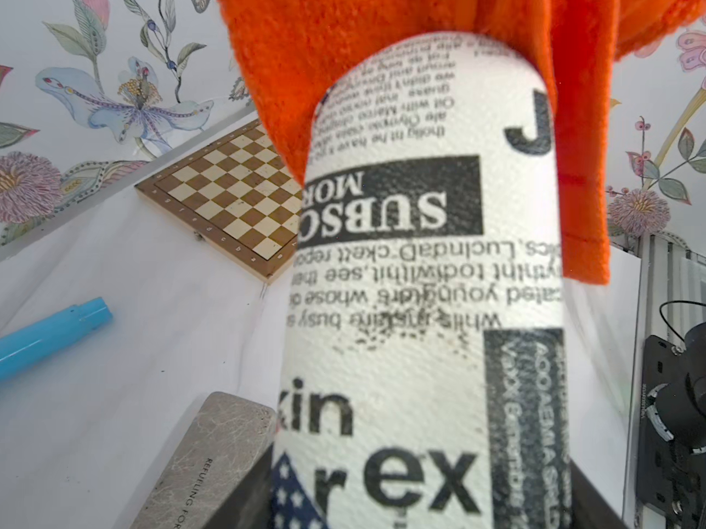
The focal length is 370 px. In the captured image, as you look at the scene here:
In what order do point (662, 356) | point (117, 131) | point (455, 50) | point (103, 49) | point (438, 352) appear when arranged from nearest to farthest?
point (438, 352) → point (455, 50) → point (662, 356) → point (103, 49) → point (117, 131)

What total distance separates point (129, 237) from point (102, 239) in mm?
28

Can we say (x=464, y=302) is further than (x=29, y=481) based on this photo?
No

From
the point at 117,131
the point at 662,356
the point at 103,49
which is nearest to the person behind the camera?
the point at 662,356

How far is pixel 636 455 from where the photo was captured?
357mm

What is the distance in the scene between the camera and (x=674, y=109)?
43.8 cm

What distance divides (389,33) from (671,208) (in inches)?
25.92

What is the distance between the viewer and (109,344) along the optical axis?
16.97 inches

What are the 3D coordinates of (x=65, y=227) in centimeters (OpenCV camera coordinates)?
(-34.7, -4.5, 52.3)

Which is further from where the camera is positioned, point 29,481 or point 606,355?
point 606,355

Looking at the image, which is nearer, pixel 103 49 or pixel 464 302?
pixel 464 302

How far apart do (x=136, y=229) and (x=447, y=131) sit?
1.746 ft

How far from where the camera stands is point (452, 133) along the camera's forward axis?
7.3 centimetres

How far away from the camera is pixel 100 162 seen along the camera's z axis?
1.916 ft

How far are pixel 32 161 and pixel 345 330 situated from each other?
608 mm

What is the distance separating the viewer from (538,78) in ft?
0.257

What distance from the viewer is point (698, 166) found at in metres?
0.459

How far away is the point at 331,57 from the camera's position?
97 millimetres

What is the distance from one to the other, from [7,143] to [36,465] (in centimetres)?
33.9

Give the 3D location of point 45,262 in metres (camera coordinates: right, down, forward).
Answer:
(-0.344, -0.004, 0.491)

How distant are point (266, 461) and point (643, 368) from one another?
1.680 ft

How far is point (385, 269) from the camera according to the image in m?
0.068

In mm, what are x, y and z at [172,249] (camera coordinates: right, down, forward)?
(-217, -19, 506)
